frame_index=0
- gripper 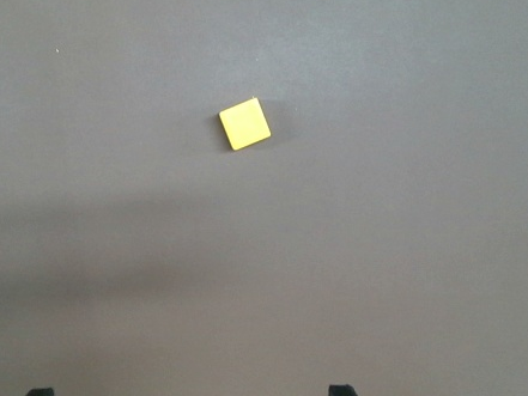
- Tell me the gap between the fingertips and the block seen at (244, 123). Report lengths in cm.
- 44.1 centimetres
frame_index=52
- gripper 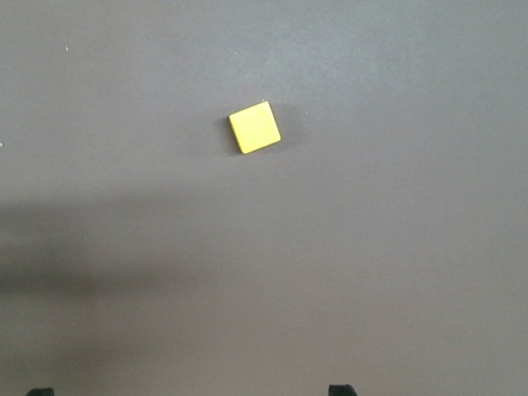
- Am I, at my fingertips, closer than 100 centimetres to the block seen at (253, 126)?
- yes
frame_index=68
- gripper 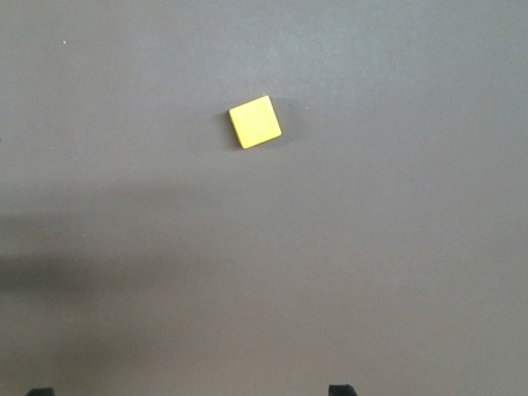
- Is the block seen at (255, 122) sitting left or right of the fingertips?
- right
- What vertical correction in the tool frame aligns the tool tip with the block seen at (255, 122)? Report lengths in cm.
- up: 13.6 centimetres
